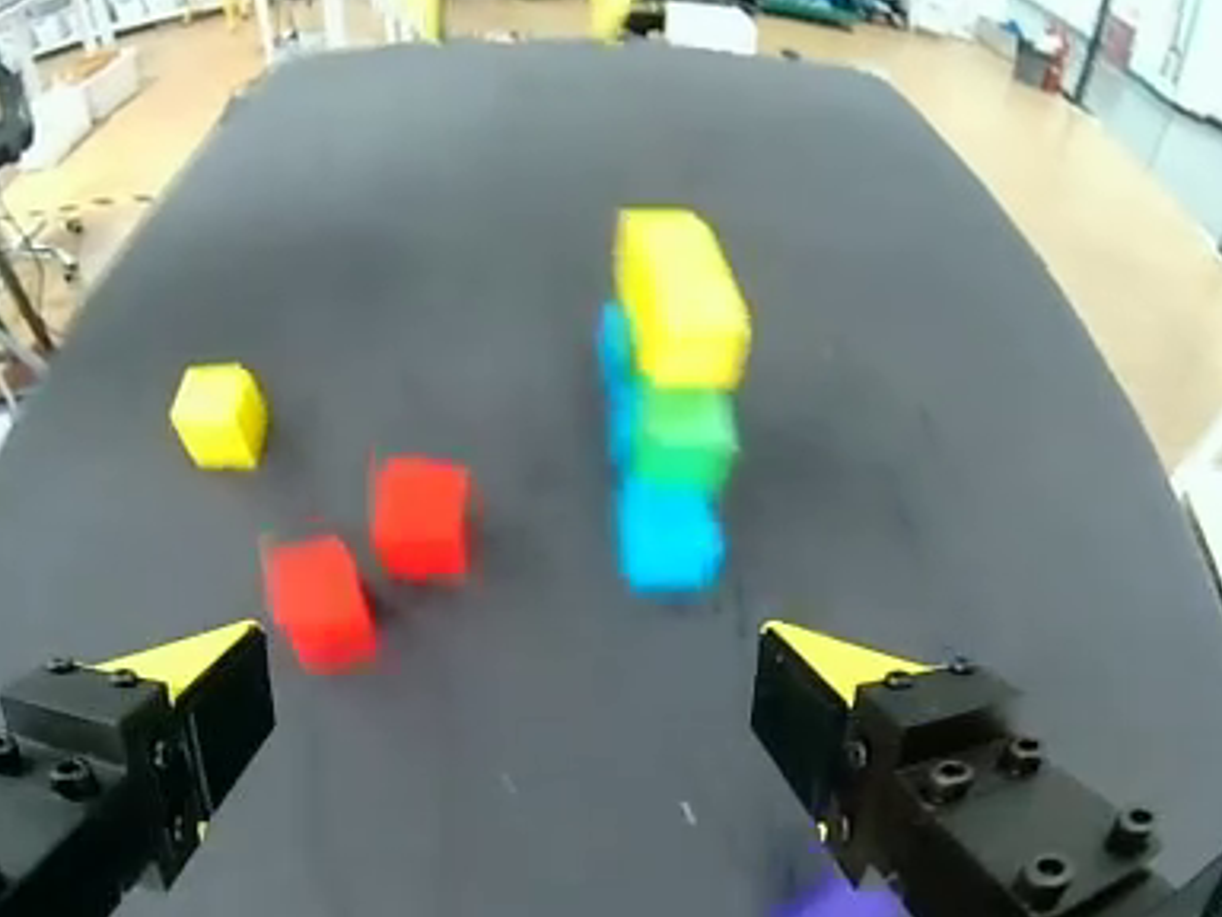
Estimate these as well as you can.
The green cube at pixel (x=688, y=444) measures 3.5 centimeters across.
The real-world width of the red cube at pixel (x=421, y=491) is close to 3.3 centimeters.
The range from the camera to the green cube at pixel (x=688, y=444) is 22.2 centimeters.
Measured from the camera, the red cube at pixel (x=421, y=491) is 24.1 centimeters away.
